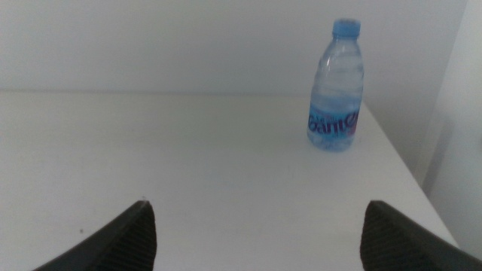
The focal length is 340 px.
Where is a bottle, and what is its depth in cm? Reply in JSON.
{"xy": [337, 90], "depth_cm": 43.2}
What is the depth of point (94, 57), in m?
0.61
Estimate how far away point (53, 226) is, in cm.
34.0
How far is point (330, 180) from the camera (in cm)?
41.2
